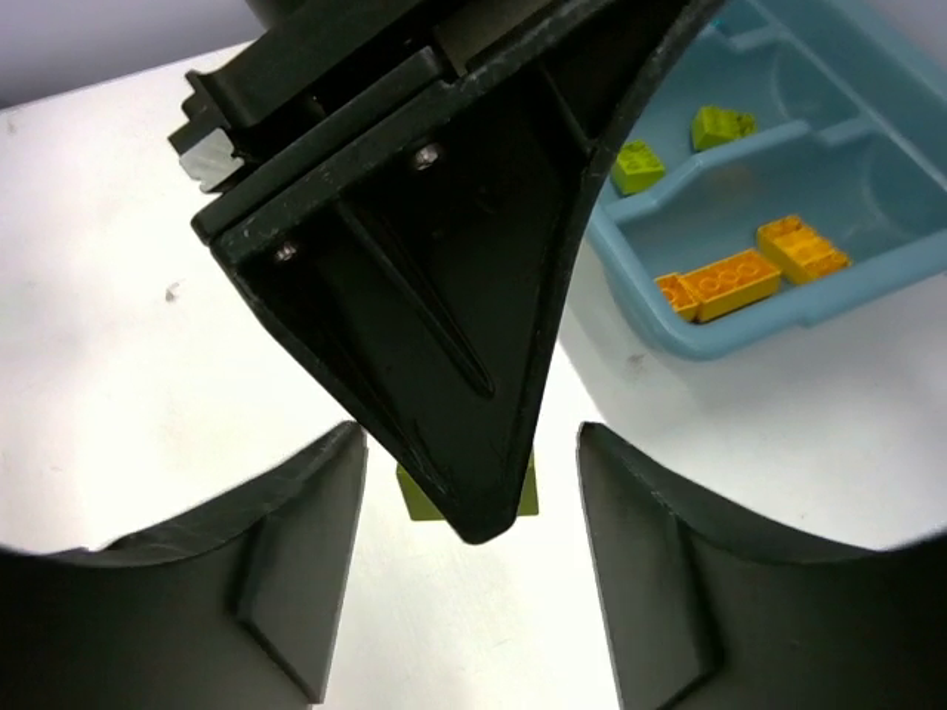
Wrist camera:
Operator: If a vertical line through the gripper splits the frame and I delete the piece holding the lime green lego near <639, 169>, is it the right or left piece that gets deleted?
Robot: Right.
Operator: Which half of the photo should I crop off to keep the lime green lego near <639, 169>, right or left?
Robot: Left.
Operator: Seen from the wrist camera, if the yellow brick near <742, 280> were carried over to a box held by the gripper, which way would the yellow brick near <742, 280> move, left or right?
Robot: Left.
